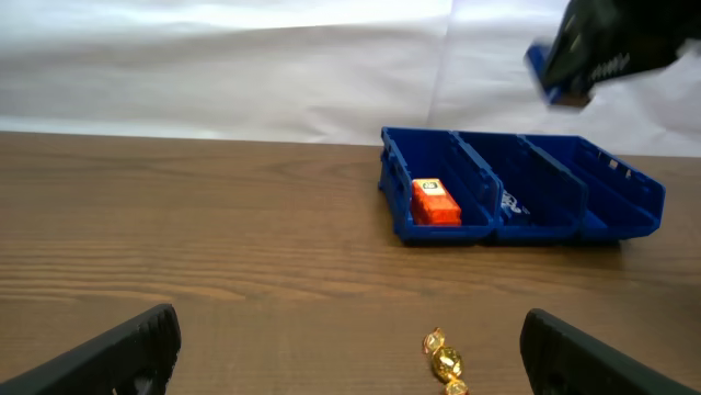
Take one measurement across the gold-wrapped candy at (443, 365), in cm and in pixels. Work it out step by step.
Physical size: about 2.4 cm
Endpoints: (432, 372), (460, 356)
Size in pixels = sqrt((460 - 432)^2 + (372 - 356)^2) = 32 px
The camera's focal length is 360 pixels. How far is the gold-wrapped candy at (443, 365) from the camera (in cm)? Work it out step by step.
Depth = focal length * physical size / size in pixels = 360 * 2.4 / 32 = 27.0 cm
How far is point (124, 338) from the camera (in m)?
0.08
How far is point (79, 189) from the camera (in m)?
0.45
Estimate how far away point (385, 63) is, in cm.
55.4
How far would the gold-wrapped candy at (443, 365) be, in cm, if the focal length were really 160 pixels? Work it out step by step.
Depth = focal length * physical size / size in pixels = 160 * 2.4 / 32 = 12.0 cm
